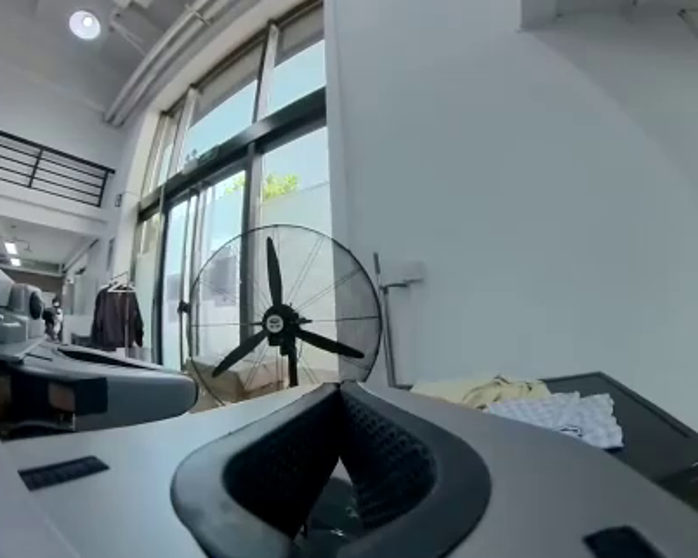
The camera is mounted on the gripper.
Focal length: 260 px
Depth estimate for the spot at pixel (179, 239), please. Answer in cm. The depth is 244.1 cm.
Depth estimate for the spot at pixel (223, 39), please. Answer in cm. The depth is 228.0 cm.
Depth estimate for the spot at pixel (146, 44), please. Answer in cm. The depth is 228.6 cm.
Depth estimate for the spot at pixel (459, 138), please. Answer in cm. The depth is 97.1 cm.
